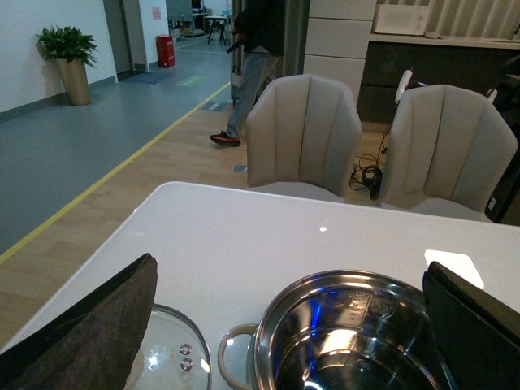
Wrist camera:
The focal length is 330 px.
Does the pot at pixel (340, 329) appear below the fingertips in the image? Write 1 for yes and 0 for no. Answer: 1.
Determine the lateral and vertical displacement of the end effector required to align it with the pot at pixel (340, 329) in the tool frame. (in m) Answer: Right: 0.092 m; down: 0.271 m.
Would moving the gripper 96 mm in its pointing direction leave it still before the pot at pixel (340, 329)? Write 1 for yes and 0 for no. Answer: 1
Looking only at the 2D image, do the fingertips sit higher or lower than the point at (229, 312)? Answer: Higher.
